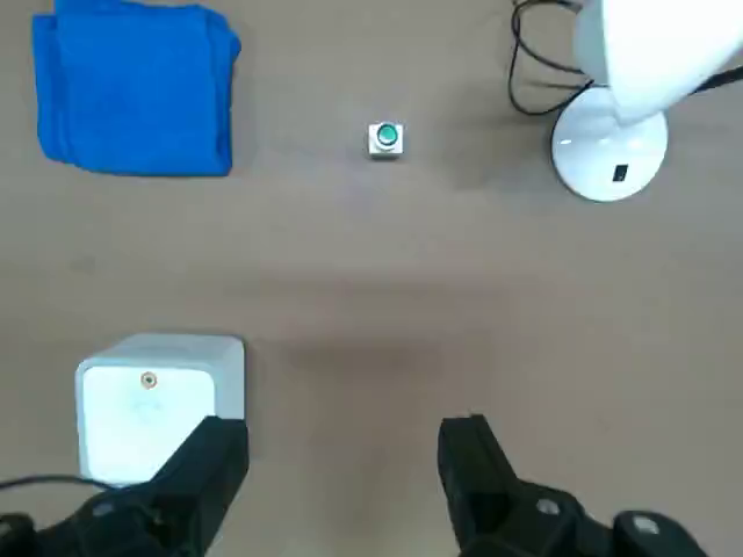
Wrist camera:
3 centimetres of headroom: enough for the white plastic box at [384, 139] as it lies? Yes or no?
no

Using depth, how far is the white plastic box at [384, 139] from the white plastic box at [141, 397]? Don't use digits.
thirty-seven centimetres

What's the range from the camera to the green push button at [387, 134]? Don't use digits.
forty-seven centimetres

